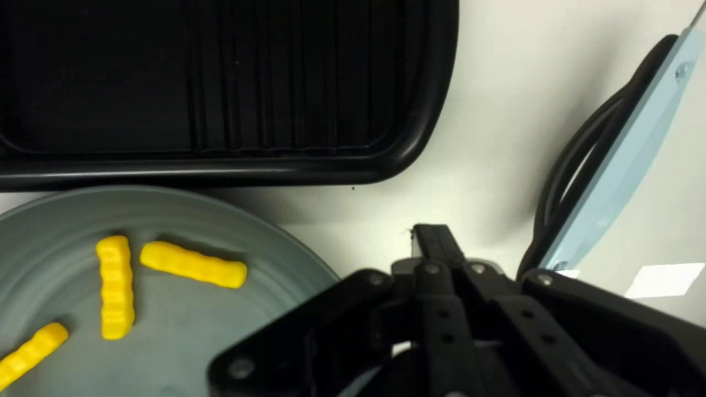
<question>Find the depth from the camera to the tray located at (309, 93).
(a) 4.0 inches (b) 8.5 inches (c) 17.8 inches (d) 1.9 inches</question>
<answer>(b)</answer>
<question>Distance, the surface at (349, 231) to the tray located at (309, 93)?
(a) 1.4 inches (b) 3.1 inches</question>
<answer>(b)</answer>
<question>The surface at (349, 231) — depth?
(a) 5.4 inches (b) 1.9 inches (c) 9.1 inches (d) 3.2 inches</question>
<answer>(c)</answer>
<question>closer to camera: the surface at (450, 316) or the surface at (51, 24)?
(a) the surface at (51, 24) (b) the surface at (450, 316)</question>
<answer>(b)</answer>
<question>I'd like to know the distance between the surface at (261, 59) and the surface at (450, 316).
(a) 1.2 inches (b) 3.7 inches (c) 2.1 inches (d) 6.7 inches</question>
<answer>(d)</answer>
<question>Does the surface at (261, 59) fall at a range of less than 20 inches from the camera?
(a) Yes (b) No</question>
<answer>(a)</answer>
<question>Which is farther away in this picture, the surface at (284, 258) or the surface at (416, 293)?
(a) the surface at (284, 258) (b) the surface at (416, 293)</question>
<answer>(a)</answer>
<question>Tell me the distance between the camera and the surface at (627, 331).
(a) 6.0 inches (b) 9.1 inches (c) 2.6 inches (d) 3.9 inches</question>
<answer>(d)</answer>
